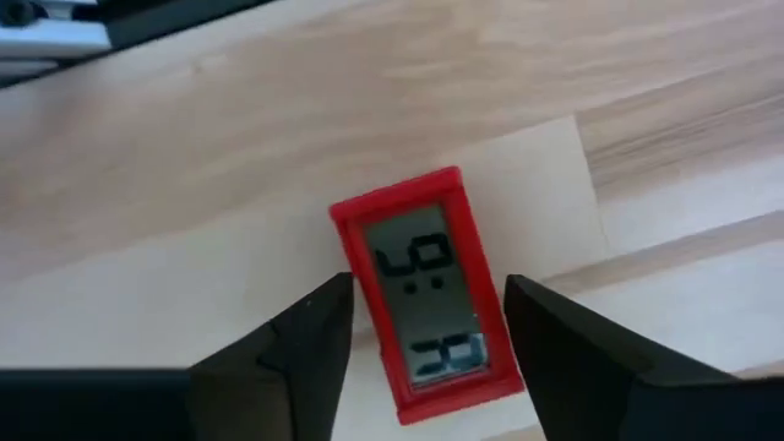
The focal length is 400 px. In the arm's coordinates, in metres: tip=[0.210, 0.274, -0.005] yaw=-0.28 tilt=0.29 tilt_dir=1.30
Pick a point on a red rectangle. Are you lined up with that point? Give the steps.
Red rectangle: at (428, 288)
Spot straight below the gripper: (430, 290)
Offset right in the image ≈ -0.002 m
Offset up in the image ≈ 0.003 m
Image right, in the arm's axes = (cos(yaw), sin(yaw)) = (cos(-0.28), sin(-0.28)) = (0.961, -0.276)
Image up, in the arm's axes = (-sin(yaw), cos(yaw)) = (0.276, 0.961)
Move = offset right × image right + offset up × image up = -0.002 × (0.961, -0.276) + 0.003 × (0.276, 0.961) = (-0.001, 0.003) m
Goal = tip + move = (0.210, 0.274) + (-0.001, 0.003) = (0.209, 0.277) m
Length of the move = √((-0.001)² + 0.003²) = 0.003 m
Lined up (within 0.02 m)? 0.003 < 0.02, so yes
